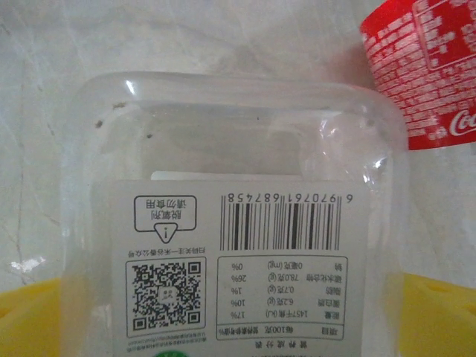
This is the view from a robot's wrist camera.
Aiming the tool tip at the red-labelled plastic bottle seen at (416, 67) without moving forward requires 5.1 cm right and 6.5 cm up.
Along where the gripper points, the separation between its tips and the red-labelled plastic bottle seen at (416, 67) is 1.9 cm.
